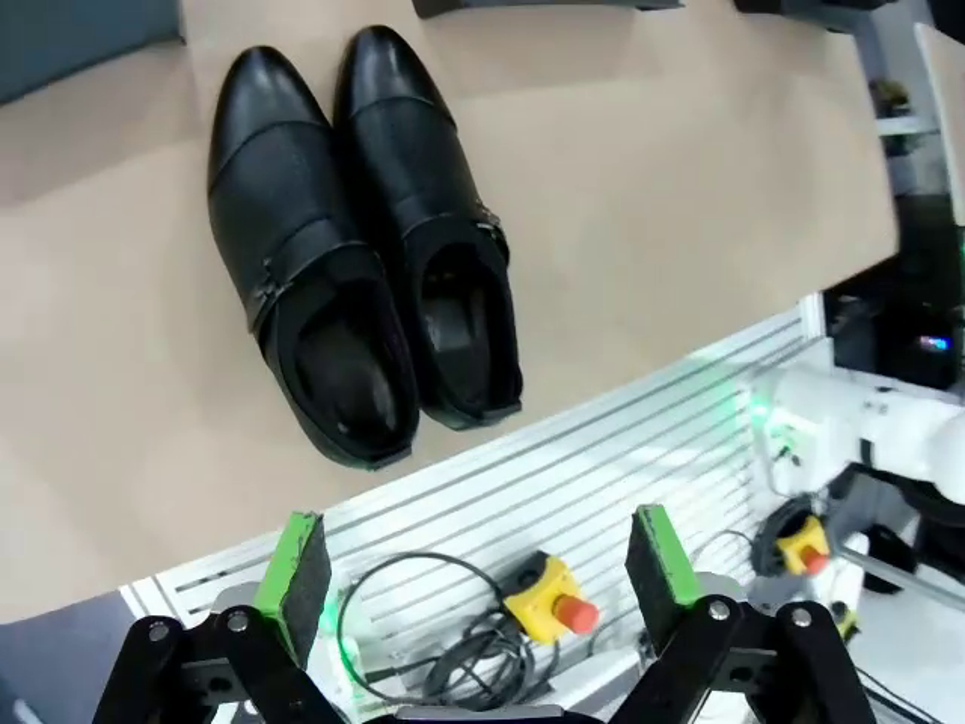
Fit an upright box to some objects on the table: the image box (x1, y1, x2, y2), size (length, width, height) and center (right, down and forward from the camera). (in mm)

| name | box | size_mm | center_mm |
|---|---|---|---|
| black leather shoe | [208, 47, 419, 468] | [252, 79, 96] | [-112, -69, 296] |

